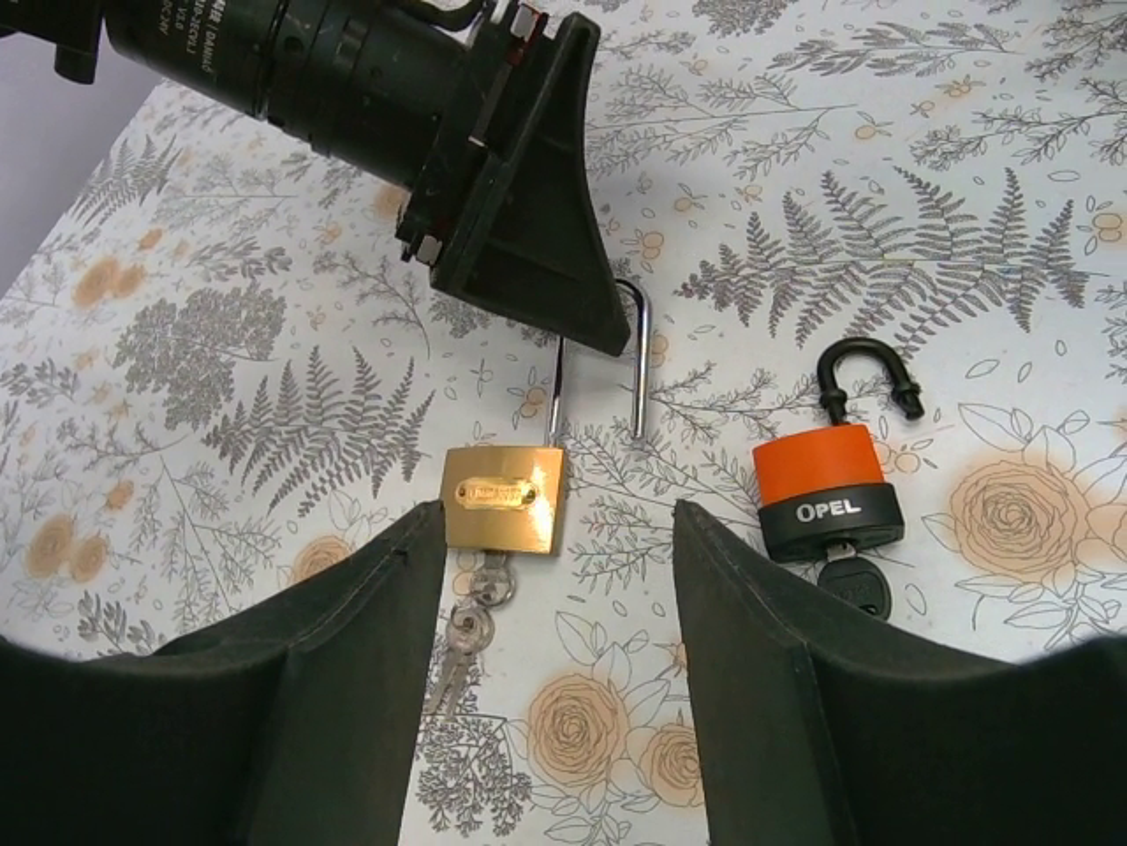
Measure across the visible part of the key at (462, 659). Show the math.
Physical size ≈ 4.5 cm
Edges: (447, 716), (477, 605)
Apparent size = √((477 - 447)² + (716 - 605)²) = 115 px
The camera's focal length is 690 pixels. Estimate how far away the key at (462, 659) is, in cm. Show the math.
Depth = focal length · physical size / apparent size = 690 · 4.5 / 115 = 27.0 cm
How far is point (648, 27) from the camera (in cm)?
40.6
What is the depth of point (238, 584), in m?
0.348
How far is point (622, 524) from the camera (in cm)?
28.4
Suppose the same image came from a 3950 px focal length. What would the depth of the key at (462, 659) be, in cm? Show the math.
Depth = focal length · physical size / apparent size = 3950 · 4.5 / 115 = 154.6 cm
